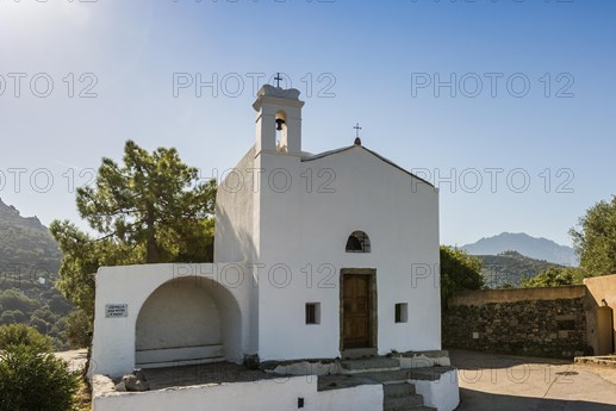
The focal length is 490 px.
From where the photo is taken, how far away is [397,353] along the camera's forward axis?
12852 millimetres

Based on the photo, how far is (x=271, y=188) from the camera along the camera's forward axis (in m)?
11.9

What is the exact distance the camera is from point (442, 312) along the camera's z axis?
22.3m

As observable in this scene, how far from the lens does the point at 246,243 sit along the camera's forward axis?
1278cm

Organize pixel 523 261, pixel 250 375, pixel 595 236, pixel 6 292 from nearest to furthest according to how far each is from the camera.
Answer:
pixel 250 375, pixel 595 236, pixel 6 292, pixel 523 261

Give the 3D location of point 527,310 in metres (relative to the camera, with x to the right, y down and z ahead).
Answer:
(8.44, 4.05, 19.12)

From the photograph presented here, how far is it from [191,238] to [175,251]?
3.41 ft

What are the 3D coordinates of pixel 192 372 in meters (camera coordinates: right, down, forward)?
(-2.75, 3.97, 11.46)

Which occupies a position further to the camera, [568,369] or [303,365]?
[568,369]

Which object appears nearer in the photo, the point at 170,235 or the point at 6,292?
the point at 170,235

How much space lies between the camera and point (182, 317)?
13.5 metres

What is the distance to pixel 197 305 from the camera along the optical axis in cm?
1374

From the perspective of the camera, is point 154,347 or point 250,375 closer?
point 250,375

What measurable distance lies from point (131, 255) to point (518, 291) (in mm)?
15695

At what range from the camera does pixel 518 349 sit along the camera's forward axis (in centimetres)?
1924

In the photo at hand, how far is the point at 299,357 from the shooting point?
11702mm

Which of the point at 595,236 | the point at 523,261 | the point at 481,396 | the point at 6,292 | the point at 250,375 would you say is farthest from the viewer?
the point at 523,261

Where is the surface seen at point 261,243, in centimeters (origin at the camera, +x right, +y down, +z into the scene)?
(-112, 91, 1162)

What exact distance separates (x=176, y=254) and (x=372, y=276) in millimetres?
10757

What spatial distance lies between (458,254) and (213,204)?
11686 millimetres

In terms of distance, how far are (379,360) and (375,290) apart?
5.85 ft

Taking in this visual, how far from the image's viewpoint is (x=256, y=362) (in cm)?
1126

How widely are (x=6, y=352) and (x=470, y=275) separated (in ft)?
63.1
